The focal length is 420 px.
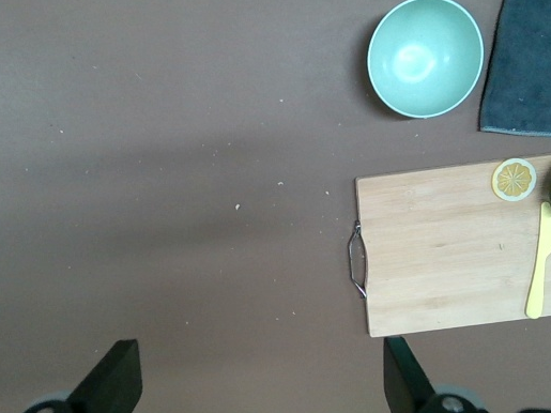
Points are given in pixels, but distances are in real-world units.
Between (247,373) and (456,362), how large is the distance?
316mm

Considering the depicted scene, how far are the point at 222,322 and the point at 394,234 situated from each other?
0.911ft

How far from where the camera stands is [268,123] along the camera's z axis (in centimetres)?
53.5

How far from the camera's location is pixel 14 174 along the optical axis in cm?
56.1

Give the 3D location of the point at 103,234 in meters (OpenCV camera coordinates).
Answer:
(-0.237, 0.039, 0.580)

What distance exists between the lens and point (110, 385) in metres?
0.128

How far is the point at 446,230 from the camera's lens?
0.555 metres

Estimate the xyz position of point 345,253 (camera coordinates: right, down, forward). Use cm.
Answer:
(9.8, 6.5, 57.9)

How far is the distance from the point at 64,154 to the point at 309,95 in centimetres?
33.1

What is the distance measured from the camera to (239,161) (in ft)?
1.798

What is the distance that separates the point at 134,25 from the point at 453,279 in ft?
1.768

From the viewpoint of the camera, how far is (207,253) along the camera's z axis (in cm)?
58.3

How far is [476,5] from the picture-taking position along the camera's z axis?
1.611ft

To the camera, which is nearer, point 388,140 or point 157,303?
point 388,140

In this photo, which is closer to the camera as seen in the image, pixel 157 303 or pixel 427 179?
pixel 427 179

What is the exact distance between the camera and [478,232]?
555 millimetres

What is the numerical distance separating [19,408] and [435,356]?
64.2 cm

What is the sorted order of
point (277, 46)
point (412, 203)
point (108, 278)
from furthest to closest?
point (108, 278) > point (412, 203) > point (277, 46)

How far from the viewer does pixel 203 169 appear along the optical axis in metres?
0.552

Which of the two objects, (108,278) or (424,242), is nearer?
(424,242)

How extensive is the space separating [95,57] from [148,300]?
33.6 centimetres

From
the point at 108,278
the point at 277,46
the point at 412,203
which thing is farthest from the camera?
the point at 108,278

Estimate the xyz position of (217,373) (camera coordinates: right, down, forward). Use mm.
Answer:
(-87, 253, 635)
